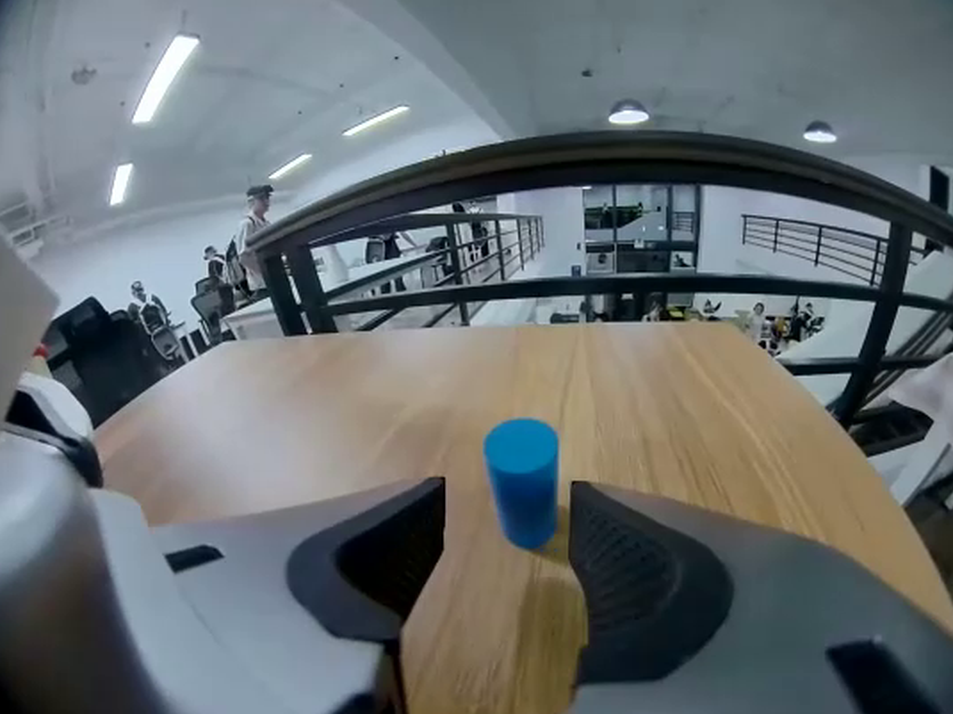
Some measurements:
The physical width of the block comes out to one inch.
Comparing the dark curved railing and the block, the smaller distance from the camera belongs to the block.
